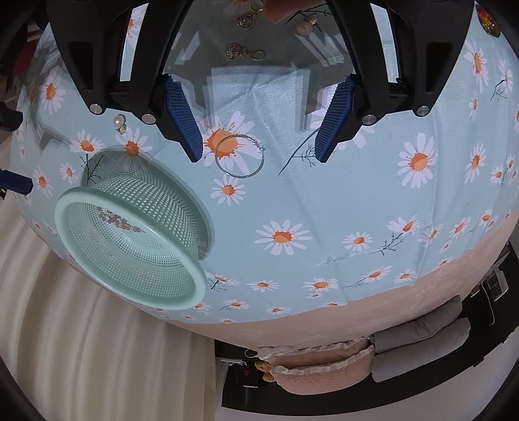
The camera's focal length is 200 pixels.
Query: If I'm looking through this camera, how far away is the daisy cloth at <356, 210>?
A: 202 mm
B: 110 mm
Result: A
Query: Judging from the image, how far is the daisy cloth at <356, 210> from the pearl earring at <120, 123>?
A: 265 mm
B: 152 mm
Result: A
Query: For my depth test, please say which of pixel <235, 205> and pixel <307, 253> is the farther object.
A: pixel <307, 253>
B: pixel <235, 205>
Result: A
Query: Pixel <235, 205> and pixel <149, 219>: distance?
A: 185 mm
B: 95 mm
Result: B
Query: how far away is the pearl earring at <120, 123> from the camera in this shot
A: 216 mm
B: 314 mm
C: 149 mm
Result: C
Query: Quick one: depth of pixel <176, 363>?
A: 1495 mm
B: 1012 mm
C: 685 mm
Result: B
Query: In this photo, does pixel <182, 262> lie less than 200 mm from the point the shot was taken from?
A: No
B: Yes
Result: B
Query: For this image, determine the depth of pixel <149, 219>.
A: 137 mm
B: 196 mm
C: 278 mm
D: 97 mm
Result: A
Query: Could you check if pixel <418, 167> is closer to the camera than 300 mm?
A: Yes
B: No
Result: A
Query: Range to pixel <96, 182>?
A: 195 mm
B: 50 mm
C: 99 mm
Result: A
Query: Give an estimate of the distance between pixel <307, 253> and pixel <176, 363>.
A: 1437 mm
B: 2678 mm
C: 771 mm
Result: A
